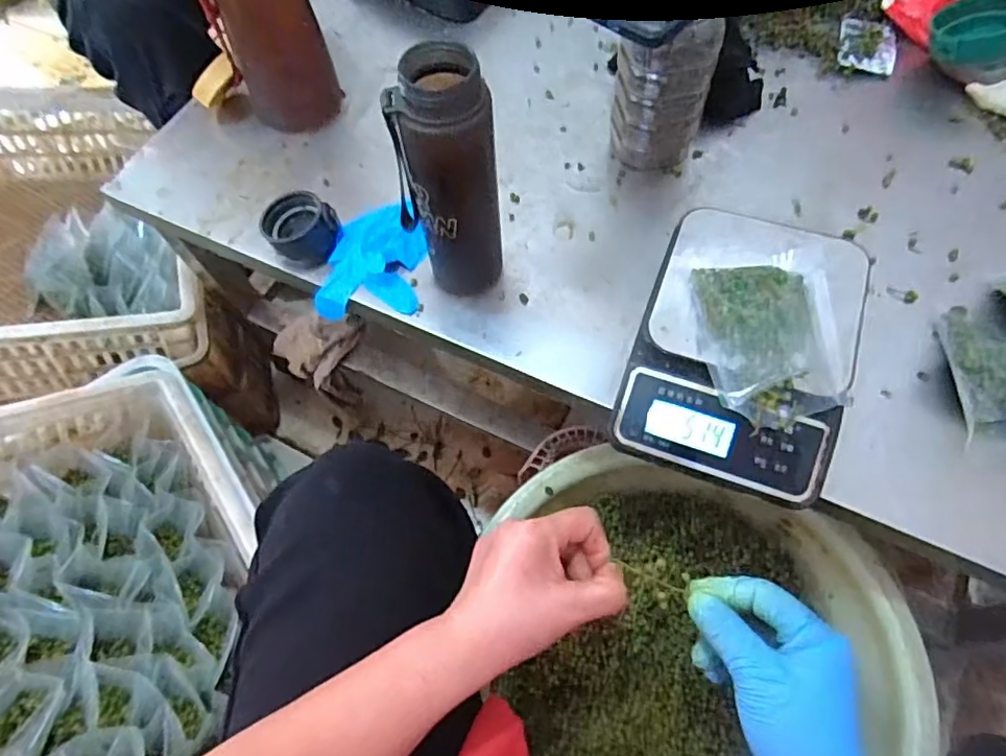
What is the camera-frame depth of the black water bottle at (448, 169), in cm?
45.5
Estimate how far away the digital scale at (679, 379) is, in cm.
46.4
